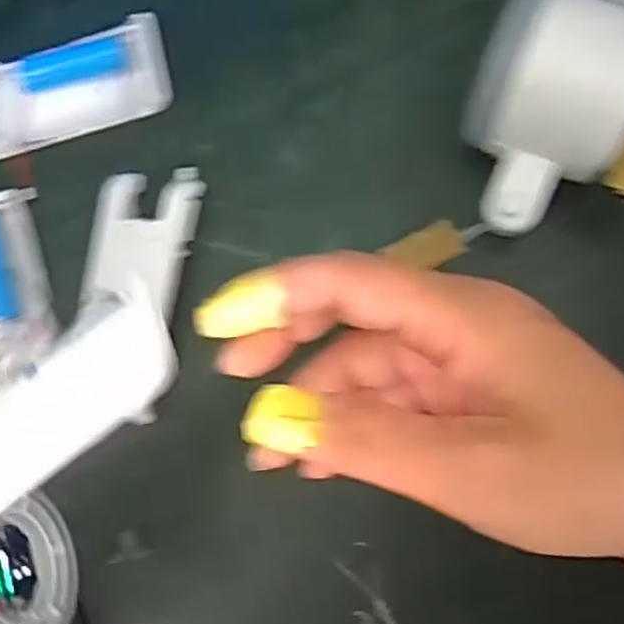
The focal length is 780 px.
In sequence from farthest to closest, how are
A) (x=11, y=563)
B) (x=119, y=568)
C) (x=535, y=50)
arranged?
(x=119, y=568)
(x=535, y=50)
(x=11, y=563)

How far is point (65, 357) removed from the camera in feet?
0.642

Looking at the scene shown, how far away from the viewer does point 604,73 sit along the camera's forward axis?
0.934 ft

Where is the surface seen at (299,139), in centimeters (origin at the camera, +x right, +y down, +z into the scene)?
(-0.6, -7.3, 35.0)

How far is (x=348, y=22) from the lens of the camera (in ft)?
1.146

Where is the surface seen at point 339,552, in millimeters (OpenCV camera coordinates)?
(12, 104, 324)

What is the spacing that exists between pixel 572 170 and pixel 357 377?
12.1cm

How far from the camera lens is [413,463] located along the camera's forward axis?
19.8 cm

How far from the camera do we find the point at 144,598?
33.2 cm

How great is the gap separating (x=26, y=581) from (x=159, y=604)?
10.0cm

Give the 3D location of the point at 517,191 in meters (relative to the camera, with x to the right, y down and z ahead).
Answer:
(0.076, -0.043, 0.302)

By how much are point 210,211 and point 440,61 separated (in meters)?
0.114

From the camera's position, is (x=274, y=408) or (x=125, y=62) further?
(x=125, y=62)

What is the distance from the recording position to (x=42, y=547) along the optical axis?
0.842 ft

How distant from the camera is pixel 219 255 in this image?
1.121ft

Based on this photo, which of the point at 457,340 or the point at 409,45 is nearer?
the point at 457,340

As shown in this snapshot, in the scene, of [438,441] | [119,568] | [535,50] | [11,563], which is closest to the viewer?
[438,441]

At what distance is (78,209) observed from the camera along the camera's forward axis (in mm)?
360

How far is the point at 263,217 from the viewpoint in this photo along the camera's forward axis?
1.135 feet

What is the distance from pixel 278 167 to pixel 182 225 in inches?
1.93

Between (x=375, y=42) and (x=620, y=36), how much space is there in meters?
0.103

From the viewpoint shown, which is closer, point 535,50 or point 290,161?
point 535,50
